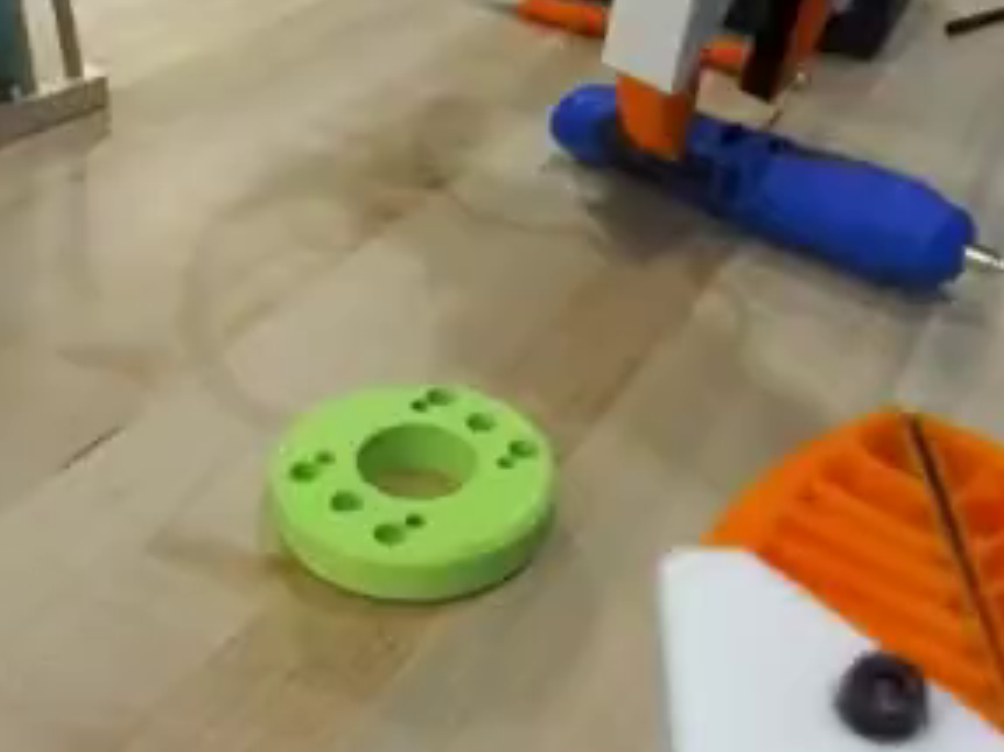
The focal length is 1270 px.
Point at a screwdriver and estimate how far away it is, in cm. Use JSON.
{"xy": [844, 211], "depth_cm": 53.9}
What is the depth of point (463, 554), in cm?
37.2
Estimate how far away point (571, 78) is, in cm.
70.8
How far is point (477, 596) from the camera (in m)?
0.38
